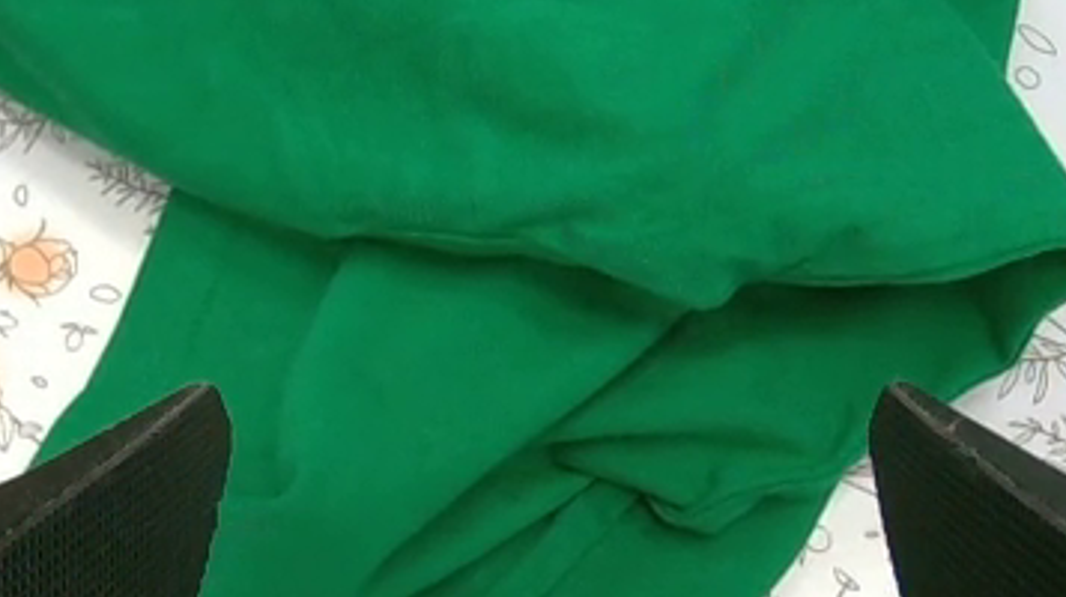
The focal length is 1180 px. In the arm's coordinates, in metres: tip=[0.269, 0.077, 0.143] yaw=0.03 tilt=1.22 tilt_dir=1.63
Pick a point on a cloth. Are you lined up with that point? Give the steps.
Cloth: at (559, 243)
Where the gripper would land if lowered vertically: (596, 532)
Gap right in the image ≈ -0.004 m
Gap up in the image ≈ 0.051 m
Image right, in the arm's axes = (cos(yaw), sin(yaw)) = (cos(0.03), sin(0.03)) = (1.000, 0.030)
Image up, in the arm's axes = (-sin(yaw), cos(yaw)) = (-0.030, 1.000)
Move = gap right * image right + gap up * image up = -0.004 * (1.000, 0.030) + 0.051 * (-0.030, 1.000) = (-0.006, 0.051) m
Goal = tip + move = (0.269, 0.077) + (-0.006, 0.051) = (0.263, 0.128) m
Length of the move = sqrt((-0.006)^2 + 0.051^2) = 0.051 m
Lined up (within 0.02 m)? 0.051 >= 0.02, so no
